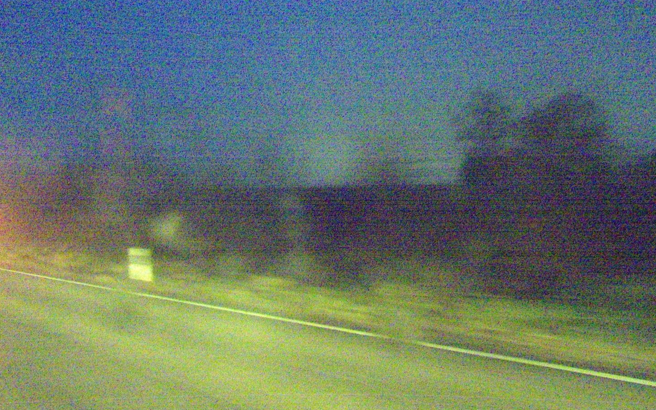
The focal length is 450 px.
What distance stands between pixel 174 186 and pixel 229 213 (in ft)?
15.6

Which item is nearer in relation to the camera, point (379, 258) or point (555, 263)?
point (555, 263)

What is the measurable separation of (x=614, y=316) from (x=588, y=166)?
2661 mm

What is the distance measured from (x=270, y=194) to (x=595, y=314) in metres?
10.2

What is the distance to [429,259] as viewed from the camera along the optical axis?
10.1 m

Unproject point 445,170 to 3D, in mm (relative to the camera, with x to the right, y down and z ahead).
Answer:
(2541, -731, 9828)

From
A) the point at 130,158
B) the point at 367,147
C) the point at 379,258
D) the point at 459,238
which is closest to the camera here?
the point at 459,238

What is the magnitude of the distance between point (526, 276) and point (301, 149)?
8.28 meters

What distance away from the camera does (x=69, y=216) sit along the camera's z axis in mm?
25891

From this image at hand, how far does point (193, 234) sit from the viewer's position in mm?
16800

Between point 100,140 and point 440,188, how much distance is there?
64.8ft

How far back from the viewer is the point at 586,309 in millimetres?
7229

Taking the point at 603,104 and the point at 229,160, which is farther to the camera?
the point at 229,160

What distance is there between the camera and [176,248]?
17.9 meters

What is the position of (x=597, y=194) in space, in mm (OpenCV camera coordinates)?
(4949, -180, 8371)

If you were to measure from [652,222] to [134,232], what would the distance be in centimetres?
1822

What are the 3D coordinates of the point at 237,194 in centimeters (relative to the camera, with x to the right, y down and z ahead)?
(-309, -33, 1536)

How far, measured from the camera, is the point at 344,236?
462 inches

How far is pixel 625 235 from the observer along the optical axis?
8.03 meters

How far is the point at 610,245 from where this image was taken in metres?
8.47

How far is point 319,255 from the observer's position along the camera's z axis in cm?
1269

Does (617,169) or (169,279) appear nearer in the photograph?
(617,169)

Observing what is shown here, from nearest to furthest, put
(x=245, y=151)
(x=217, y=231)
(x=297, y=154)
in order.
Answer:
(x=297, y=154)
(x=245, y=151)
(x=217, y=231)
